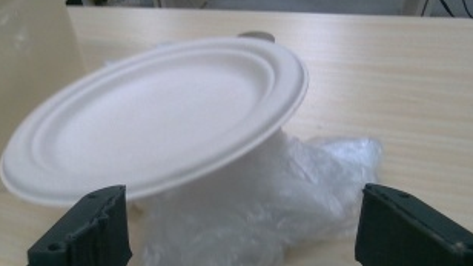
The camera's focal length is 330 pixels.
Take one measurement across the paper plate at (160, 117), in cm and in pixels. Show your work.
True span ≈ 17.5 cm
Edges: (2, 179), (302, 66)
Apparent span = √((302 − 2)² + (179 − 66)²) = 321 px
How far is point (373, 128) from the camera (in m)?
0.276
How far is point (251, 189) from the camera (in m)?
0.195
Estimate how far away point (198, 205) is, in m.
0.192
